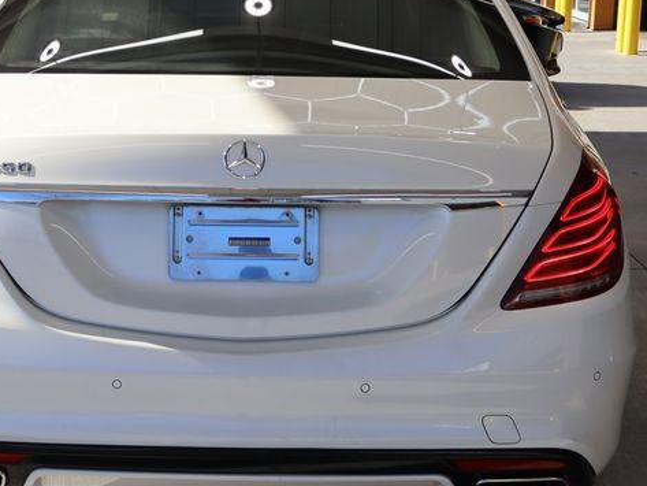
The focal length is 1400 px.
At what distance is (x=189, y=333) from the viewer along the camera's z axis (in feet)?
9.62

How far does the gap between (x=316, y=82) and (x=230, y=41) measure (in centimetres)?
39

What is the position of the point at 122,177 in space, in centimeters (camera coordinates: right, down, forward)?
(-42, -14, 290)

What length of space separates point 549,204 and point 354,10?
1.04 m

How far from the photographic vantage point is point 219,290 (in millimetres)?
2946

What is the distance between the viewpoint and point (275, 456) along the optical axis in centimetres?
293

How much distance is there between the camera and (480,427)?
2.97 meters

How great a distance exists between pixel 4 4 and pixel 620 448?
228cm

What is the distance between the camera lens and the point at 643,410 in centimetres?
470

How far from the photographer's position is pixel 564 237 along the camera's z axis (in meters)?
3.05

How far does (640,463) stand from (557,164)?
1500 mm

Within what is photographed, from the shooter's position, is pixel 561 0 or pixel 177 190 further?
pixel 561 0

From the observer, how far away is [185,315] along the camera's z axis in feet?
9.66

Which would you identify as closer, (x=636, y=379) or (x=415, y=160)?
(x=415, y=160)

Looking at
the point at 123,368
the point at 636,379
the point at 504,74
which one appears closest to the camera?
the point at 123,368

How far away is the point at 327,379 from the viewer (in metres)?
2.91

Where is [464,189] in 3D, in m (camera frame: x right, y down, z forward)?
(0.30, -0.11, 2.96)

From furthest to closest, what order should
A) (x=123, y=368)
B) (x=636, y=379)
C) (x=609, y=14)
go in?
(x=609, y=14) > (x=636, y=379) > (x=123, y=368)

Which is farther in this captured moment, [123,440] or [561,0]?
[561,0]

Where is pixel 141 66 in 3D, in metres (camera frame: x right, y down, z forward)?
(-0.46, -0.44, 3.49)

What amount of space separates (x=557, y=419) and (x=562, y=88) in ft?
37.9

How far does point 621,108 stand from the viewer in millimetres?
12628

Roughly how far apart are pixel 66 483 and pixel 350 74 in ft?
4.01
